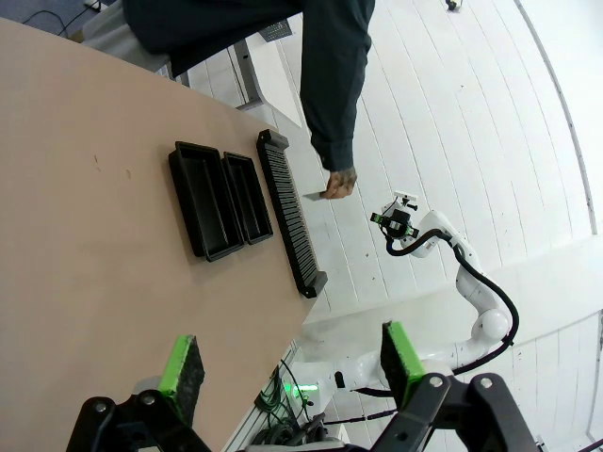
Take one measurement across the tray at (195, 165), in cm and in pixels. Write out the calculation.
Real span ≈ 18.8 cm
Edge pixels: (189, 143), (221, 257)
Span in pixels = √((221 - 189)² + (257 - 143)²) = 118 px
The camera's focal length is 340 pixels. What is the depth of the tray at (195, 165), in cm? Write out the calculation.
Depth = focal length · real span / span in pixels = 340 · 18.8 / 118 = 54.2 cm
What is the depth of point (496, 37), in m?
1.68
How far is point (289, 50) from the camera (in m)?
2.06
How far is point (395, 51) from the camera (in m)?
1.91
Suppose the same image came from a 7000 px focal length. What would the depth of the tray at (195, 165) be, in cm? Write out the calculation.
Depth = focal length · real span / span in pixels = 7000 · 18.8 / 118 = 1115.3 cm
